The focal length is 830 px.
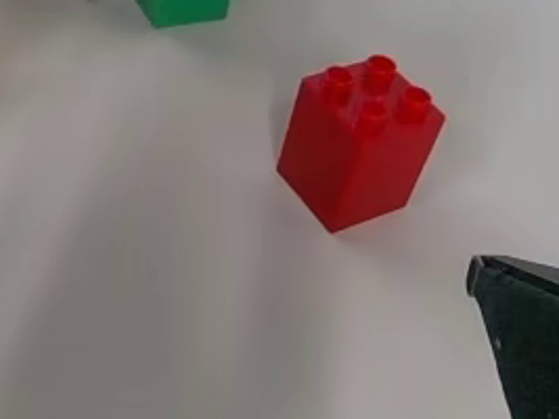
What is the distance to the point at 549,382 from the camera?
0.300ft

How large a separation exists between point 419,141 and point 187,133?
0.247 ft

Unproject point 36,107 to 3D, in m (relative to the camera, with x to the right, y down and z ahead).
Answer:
(-0.080, -0.034, 0.266)

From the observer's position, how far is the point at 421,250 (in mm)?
252

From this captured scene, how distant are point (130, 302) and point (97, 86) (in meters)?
0.092

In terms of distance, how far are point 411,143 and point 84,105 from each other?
10.7cm

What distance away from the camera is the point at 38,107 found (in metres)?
0.266

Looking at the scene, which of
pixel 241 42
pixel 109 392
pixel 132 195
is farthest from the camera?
pixel 241 42

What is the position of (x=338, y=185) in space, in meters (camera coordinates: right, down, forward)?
(0.016, -0.007, 0.243)

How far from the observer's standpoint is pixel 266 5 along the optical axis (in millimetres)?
331

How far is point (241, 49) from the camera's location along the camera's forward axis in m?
0.309

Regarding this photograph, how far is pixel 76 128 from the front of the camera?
0.262 meters

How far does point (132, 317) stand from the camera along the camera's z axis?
216 mm

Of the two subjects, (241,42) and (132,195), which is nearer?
(132,195)

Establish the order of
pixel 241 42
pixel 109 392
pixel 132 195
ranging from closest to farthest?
pixel 109 392, pixel 132 195, pixel 241 42

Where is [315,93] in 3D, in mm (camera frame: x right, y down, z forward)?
(10, -34, 242)

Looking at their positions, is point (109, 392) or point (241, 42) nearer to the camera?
point (109, 392)

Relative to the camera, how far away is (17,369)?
0.198 metres

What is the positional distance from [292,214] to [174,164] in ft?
0.131

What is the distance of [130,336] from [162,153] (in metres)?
0.071

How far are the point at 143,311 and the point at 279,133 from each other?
0.089m

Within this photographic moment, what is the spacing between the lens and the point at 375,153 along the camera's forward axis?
0.236 meters

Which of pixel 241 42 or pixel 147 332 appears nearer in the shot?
pixel 147 332
